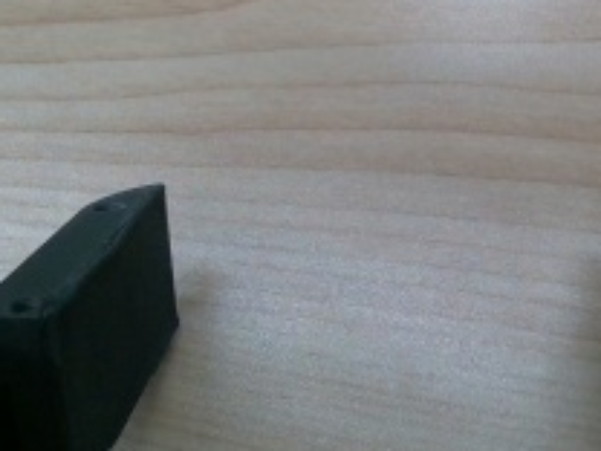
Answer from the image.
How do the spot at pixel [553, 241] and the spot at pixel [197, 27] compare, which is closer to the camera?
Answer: spot at pixel [553, 241]
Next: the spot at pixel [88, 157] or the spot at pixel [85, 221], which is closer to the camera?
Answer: spot at pixel [85, 221]
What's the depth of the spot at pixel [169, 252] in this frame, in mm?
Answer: 91
